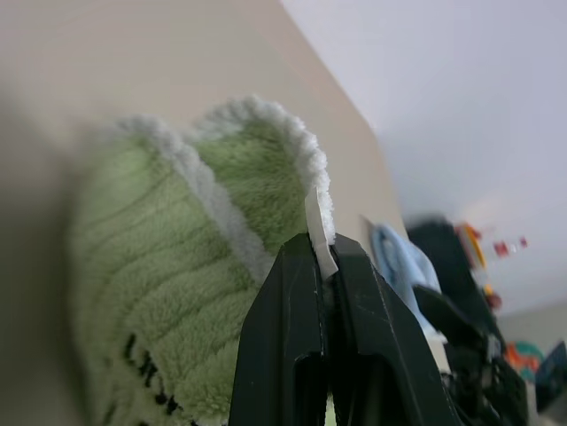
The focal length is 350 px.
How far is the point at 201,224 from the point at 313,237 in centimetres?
4.4

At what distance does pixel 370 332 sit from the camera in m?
0.061

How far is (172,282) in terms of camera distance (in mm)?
100

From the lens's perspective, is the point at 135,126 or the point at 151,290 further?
the point at 135,126

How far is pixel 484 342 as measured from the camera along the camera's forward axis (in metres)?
0.277

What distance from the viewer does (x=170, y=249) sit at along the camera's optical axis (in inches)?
4.17

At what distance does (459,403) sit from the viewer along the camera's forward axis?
0.257 metres

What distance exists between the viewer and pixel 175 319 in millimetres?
94

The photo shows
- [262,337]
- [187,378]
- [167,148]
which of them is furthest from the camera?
[167,148]

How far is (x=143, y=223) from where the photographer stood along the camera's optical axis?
0.357ft

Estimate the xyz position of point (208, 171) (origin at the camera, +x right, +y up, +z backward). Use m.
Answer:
(-0.025, 0.015, -0.117)

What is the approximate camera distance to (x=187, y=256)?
0.105m

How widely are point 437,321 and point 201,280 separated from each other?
26.9 centimetres

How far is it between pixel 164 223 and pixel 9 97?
90 millimetres

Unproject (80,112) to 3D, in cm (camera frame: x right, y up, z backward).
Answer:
(-9.5, 4.8, -15.9)

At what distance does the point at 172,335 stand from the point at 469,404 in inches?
10.02

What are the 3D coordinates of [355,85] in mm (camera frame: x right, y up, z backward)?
(155, 279, -744)

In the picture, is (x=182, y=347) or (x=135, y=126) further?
(x=135, y=126)

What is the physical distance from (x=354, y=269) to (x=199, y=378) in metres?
0.049

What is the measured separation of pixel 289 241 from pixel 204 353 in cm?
3.8

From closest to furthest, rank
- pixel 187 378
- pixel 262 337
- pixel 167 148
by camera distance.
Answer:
pixel 262 337
pixel 187 378
pixel 167 148

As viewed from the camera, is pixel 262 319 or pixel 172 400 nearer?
pixel 262 319

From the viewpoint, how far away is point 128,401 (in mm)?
98
